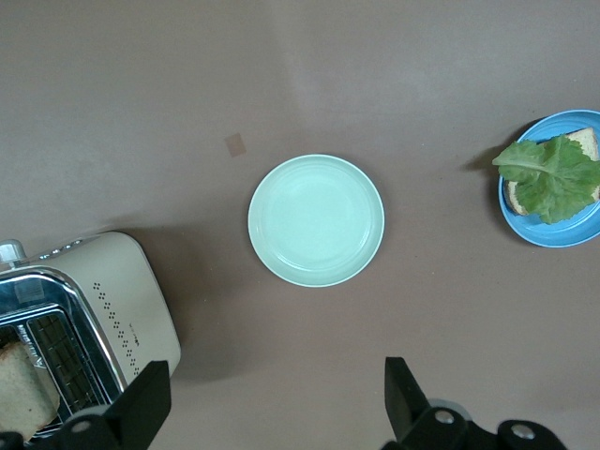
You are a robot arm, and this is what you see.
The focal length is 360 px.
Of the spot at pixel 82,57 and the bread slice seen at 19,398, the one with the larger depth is the spot at pixel 82,57.
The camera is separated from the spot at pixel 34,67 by 50.3 centimetres.
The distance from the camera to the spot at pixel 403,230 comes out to 55.9 centimetres.
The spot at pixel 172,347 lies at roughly 55.9 centimetres from the camera.
